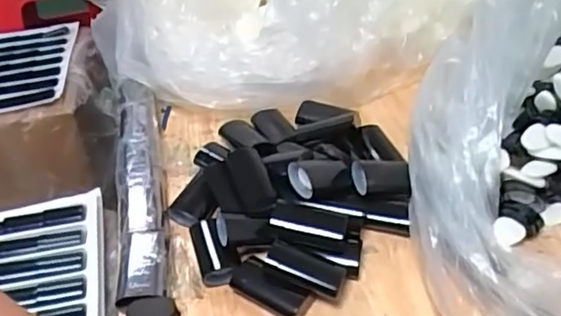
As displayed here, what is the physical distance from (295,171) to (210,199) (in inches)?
3.19

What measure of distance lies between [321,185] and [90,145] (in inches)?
32.94

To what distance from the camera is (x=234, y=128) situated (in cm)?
60.2

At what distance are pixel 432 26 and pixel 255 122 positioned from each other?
0.236 meters

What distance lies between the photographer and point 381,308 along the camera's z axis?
459 millimetres

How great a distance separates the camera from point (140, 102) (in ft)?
2.074

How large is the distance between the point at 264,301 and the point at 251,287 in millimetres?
14

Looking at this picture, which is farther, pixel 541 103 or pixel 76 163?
pixel 76 163

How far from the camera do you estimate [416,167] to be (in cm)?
49.5

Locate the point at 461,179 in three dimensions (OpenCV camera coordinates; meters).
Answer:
(0.139, 0.016, 0.481)

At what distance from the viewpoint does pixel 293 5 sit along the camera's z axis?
55.0 cm

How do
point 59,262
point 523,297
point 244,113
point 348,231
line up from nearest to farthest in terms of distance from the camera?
1. point 523,297
2. point 348,231
3. point 244,113
4. point 59,262

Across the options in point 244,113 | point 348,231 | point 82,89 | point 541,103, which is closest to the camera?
point 348,231

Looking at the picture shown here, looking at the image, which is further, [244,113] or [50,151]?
[50,151]

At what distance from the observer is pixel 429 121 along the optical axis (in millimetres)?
528

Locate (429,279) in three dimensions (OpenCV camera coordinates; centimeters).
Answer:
(10.7, 8.7, 45.2)

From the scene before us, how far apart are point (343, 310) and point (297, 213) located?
81mm

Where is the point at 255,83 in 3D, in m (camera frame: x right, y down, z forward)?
(-0.024, -0.071, 0.570)

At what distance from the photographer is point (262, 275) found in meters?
0.459

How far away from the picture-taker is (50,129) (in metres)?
1.229

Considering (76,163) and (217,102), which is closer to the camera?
(217,102)

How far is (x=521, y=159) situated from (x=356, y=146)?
142 millimetres

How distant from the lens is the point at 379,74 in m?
0.667
